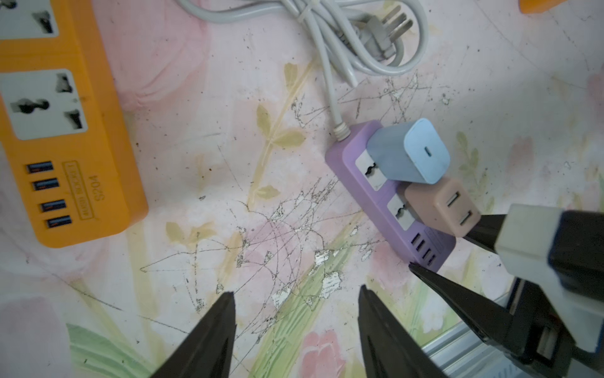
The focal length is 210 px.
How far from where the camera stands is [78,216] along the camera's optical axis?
0.131 metres

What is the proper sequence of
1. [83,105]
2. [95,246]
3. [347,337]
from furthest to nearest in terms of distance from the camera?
1. [347,337]
2. [95,246]
3. [83,105]

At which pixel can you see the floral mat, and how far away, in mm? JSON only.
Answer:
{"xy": [195, 262], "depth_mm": 181}

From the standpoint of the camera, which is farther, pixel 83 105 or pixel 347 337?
pixel 347 337

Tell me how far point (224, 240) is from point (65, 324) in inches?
4.98

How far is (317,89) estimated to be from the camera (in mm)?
195

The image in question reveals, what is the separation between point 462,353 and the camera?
11.10 inches

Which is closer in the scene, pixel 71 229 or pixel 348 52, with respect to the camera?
pixel 71 229

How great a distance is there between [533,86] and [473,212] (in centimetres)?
23.7

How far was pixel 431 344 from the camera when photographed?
0.267m

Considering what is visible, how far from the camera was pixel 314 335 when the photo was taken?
8.61 inches

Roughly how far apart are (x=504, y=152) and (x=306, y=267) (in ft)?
0.939

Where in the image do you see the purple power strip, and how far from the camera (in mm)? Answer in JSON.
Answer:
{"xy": [400, 237], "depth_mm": 200}

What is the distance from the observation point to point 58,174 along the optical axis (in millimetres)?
126

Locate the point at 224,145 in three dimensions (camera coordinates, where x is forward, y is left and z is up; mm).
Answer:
(178, 61, 30)

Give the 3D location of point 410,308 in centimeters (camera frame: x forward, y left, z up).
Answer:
(25.1, -13.4, -13.8)

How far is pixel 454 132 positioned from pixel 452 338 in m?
0.247

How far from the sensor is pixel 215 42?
16.9 cm

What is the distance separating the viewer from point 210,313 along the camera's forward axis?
7.9 cm

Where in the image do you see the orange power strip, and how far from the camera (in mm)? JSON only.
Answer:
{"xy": [65, 130], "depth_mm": 125}

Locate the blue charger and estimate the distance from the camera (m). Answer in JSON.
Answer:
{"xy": [408, 154], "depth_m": 0.146}
